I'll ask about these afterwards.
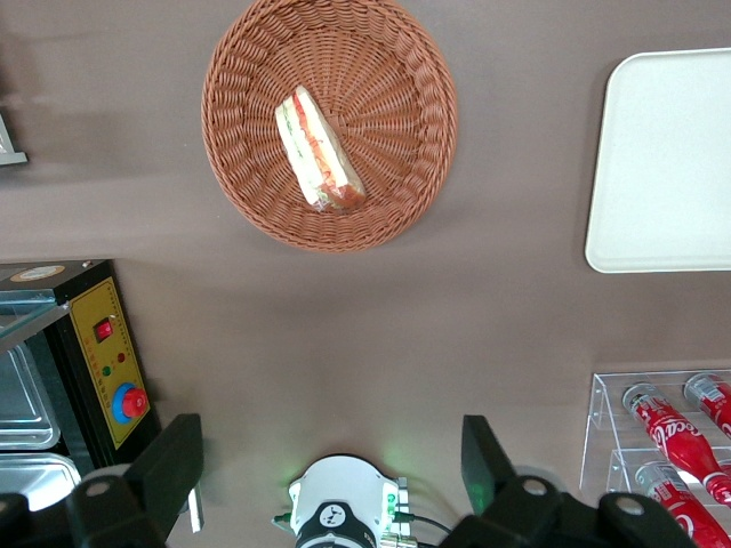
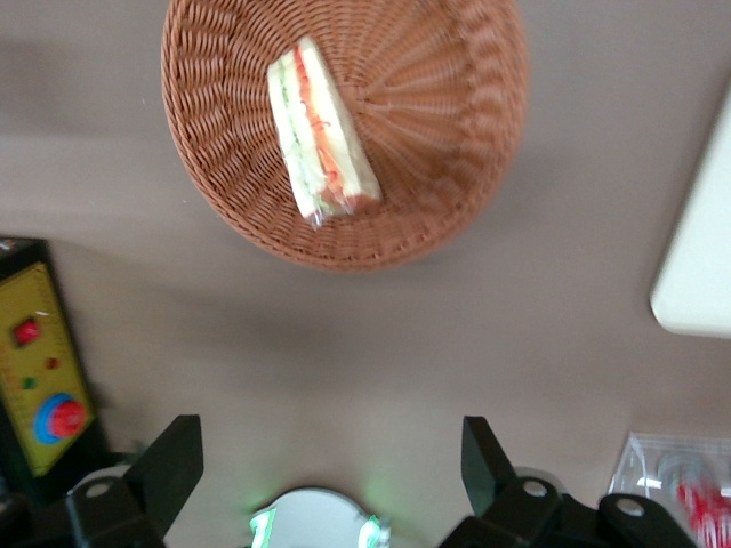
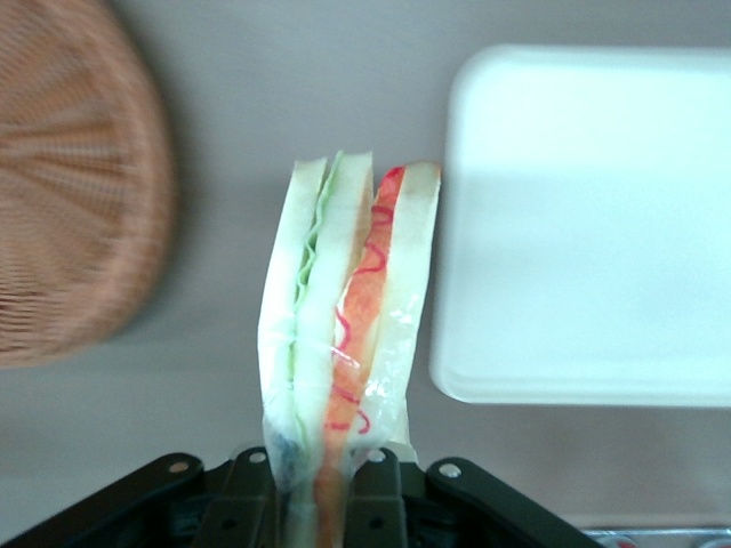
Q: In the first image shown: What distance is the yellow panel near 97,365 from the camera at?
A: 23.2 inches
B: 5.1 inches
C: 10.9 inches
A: A
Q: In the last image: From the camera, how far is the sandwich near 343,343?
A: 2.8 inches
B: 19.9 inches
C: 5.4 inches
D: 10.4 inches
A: C
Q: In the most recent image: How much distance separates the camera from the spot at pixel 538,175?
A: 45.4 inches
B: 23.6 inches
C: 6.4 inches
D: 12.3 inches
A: D
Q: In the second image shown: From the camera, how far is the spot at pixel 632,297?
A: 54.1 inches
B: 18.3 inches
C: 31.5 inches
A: B
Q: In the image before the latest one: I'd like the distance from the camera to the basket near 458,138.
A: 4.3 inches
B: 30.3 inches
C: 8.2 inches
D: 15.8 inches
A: D
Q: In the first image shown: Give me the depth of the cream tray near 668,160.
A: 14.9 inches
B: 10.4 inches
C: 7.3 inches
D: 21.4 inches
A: D
